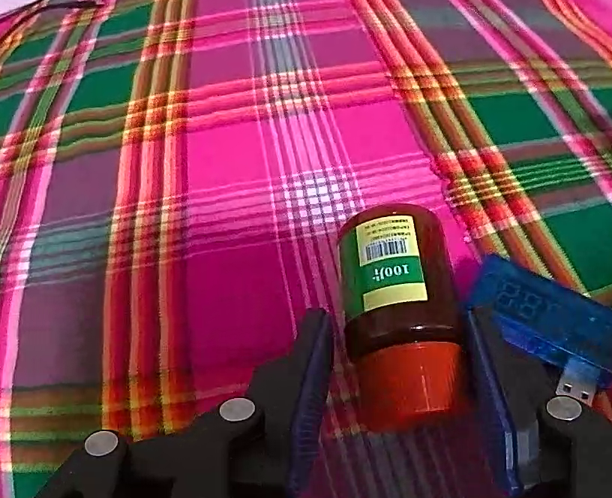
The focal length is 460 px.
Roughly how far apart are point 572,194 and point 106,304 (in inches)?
7.02

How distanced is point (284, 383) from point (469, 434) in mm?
58

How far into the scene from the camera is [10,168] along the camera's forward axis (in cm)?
18.7

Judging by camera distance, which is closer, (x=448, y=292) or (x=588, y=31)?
(x=448, y=292)

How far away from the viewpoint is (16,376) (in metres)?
0.131

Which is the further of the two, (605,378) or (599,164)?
(599,164)

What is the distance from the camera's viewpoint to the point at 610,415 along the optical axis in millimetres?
111

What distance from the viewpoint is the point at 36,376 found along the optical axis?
0.429 ft

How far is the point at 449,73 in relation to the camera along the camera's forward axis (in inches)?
8.24

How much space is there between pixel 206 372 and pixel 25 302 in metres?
0.077

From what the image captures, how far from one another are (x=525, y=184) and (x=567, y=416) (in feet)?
0.389

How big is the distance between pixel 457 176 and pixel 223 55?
0.138 m

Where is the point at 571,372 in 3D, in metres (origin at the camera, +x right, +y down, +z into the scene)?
(0.073, 0.038, 0.113)

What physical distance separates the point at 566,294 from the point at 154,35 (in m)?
0.251

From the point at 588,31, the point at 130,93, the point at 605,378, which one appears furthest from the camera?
the point at 588,31

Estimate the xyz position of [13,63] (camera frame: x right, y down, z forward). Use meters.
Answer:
(-0.202, -0.113, 0.246)

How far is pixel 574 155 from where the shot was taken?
0.174 m

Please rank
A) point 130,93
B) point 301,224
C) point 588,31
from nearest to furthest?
point 301,224 < point 130,93 < point 588,31

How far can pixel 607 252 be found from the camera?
0.474ft

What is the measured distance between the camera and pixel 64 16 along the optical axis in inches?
10.94

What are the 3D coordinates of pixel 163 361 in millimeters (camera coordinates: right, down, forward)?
(-44, 34, 134)

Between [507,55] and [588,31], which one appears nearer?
[507,55]

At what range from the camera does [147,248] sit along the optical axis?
6.20 inches
